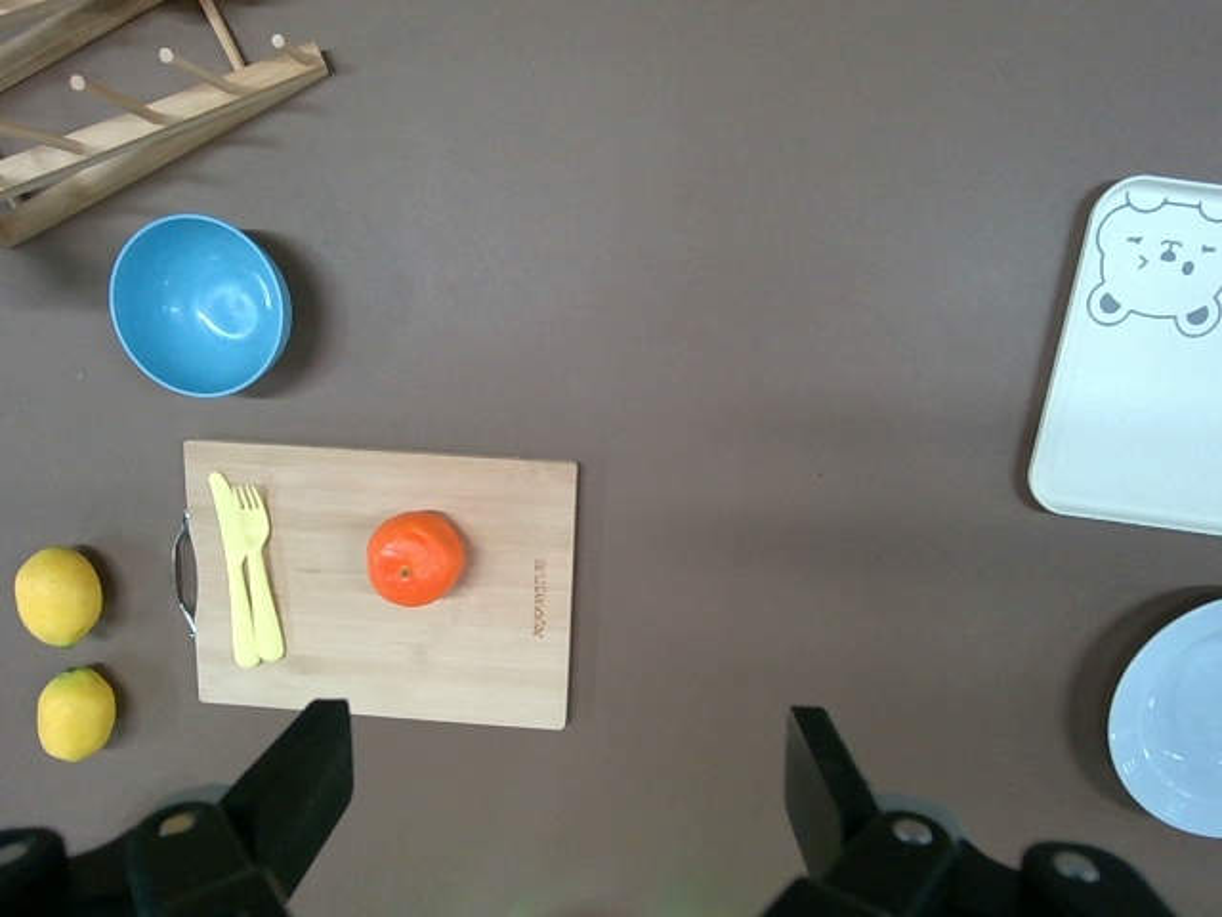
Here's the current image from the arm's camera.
If someone assumed the cutting board at (x=482, y=654) was exactly as large as the orange at (x=417, y=553), would they overestimate or underestimate the size of the cutting board at (x=482, y=654)?
[a] overestimate [b] underestimate
Answer: [b]
If the orange at (x=417, y=553) were shoved to the right across the picture, would it head toward the middle or the edge?
[a] the edge [b] the middle
Answer: [b]
If a list named the orange at (x=417, y=553) as the bulky one and the cutting board at (x=482, y=654) as the compact one, would the list contain an error?
[a] no [b] yes
Answer: [b]
